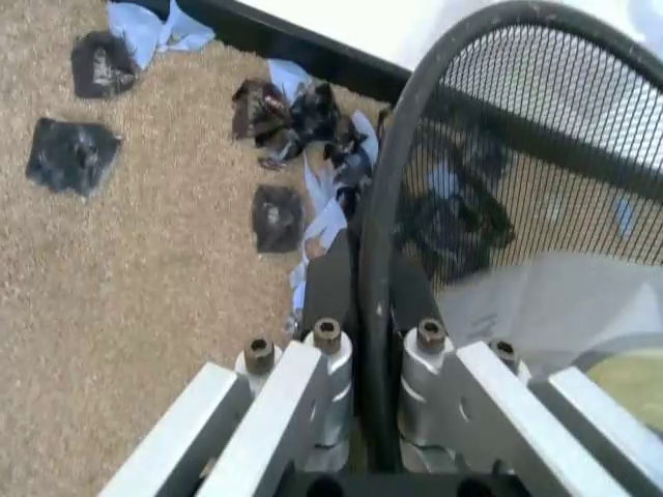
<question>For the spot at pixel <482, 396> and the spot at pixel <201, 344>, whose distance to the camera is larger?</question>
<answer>The spot at pixel <201, 344></answer>
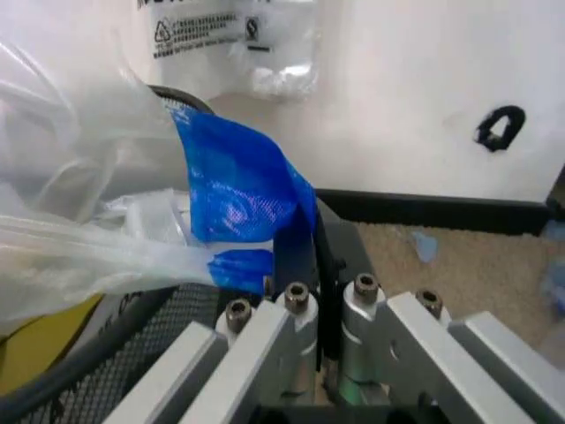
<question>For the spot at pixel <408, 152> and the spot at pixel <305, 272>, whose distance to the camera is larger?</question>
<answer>The spot at pixel <408, 152></answer>
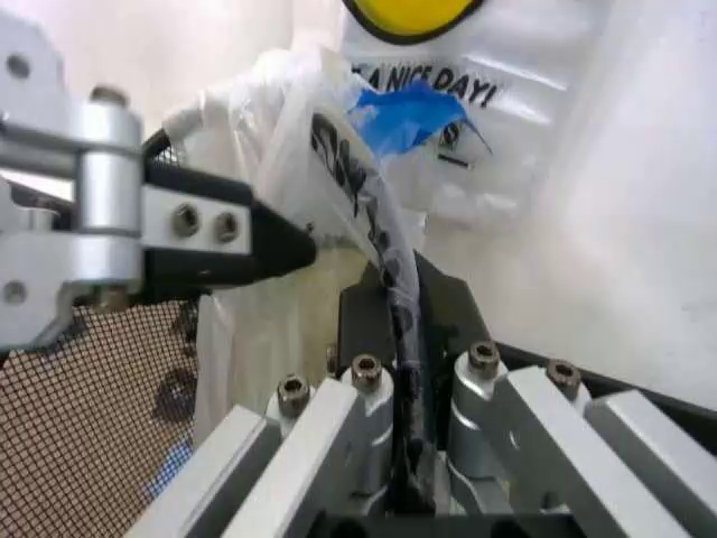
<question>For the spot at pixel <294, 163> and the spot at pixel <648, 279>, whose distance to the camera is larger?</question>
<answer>The spot at pixel <648, 279></answer>
